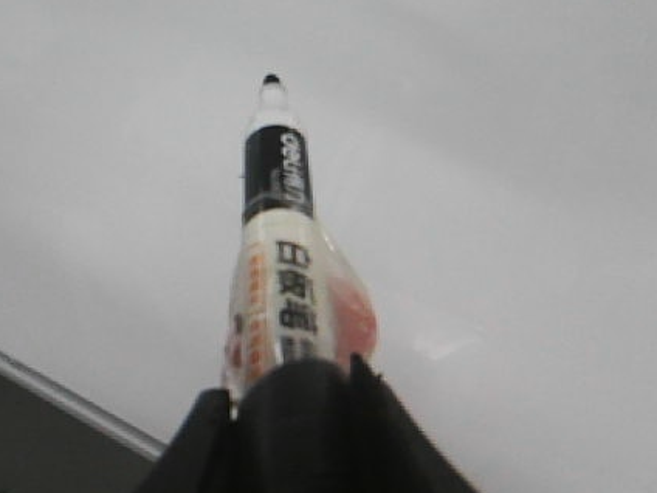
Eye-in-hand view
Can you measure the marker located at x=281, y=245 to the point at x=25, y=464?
1160 millimeters.

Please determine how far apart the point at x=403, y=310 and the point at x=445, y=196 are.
60 millimeters.

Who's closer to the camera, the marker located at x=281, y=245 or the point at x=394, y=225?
The marker located at x=281, y=245.

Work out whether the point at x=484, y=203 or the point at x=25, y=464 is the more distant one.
The point at x=25, y=464.

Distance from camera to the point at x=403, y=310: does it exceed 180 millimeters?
Yes.

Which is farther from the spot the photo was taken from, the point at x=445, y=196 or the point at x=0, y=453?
The point at x=0, y=453.

